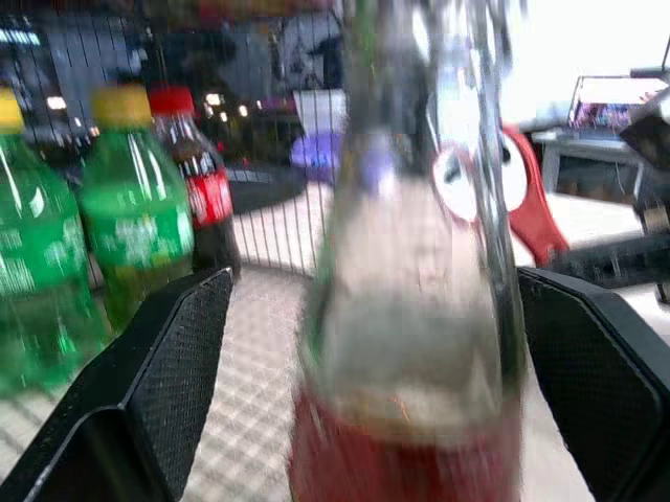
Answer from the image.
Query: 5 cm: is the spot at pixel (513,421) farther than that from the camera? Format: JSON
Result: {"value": true}
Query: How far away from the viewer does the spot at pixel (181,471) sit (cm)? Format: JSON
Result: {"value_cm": 7.0}
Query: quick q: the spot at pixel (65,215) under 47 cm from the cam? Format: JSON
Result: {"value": true}
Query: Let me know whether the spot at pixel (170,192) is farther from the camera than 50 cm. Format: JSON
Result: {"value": false}
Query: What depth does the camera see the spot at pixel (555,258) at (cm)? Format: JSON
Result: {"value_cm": 21.3}
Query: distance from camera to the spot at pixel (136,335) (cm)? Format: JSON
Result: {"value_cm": 6.7}
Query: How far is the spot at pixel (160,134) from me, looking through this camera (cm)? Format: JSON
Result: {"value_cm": 28.6}
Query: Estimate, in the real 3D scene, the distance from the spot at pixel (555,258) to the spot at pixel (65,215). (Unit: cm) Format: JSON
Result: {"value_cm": 25.6}
